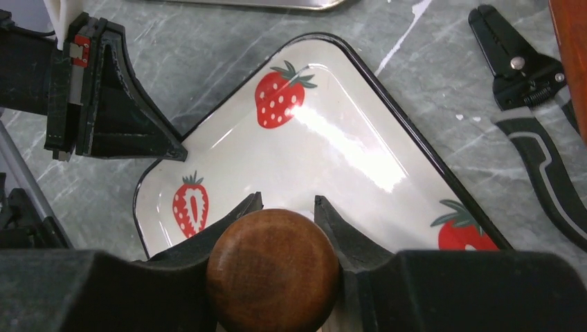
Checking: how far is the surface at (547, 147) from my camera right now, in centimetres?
17.6 cm
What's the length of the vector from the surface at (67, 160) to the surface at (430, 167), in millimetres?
263 mm
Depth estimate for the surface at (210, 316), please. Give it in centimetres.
6.0 cm
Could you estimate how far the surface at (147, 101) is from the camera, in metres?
0.261 m
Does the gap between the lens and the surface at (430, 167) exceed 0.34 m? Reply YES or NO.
NO
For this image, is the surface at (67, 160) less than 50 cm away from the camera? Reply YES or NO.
YES
